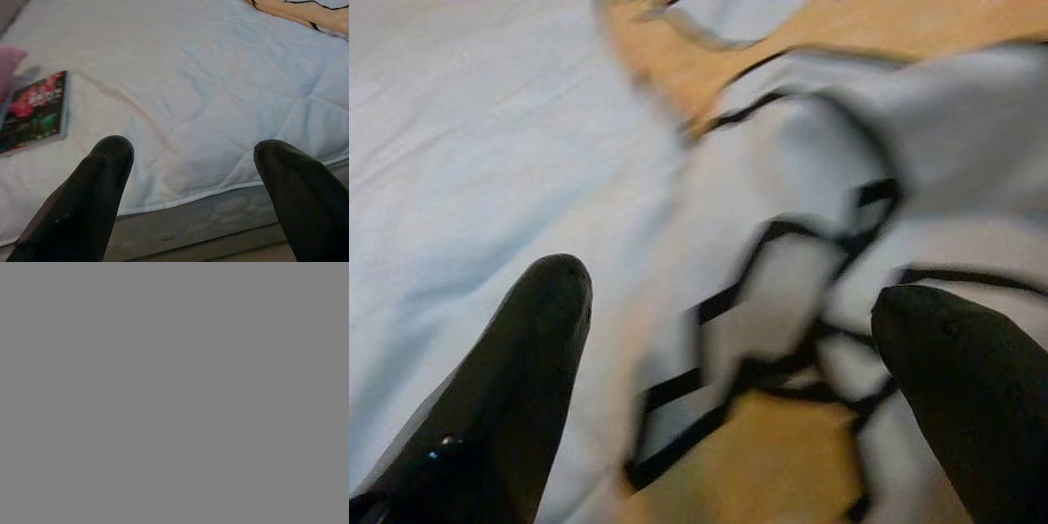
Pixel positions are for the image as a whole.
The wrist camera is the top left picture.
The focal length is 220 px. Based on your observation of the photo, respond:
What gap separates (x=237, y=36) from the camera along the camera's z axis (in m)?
0.454

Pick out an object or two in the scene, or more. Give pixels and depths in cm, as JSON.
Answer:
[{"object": "book", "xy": [34, 106], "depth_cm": 46.4}]

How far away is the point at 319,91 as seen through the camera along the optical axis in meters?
0.341

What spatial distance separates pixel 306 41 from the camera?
39.1 cm

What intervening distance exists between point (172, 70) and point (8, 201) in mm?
364

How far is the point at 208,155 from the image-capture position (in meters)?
0.336

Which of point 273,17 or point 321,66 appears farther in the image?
point 273,17

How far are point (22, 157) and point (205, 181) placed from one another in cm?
32.4

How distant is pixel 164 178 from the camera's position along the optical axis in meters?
0.340

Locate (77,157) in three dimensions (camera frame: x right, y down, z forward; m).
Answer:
(-0.165, 0.041, 0.372)

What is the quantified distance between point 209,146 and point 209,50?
219mm

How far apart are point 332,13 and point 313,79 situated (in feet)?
0.489

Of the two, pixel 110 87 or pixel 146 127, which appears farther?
pixel 110 87

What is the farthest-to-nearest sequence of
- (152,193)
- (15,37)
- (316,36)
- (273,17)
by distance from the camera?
(15,37) > (273,17) > (316,36) > (152,193)

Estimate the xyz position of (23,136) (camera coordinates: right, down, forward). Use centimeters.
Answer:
(-28.7, 0.7, 41.7)

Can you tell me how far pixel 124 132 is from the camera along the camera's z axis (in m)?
0.379

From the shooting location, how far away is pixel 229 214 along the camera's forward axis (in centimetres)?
42.1

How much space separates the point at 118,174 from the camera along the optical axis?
85 millimetres
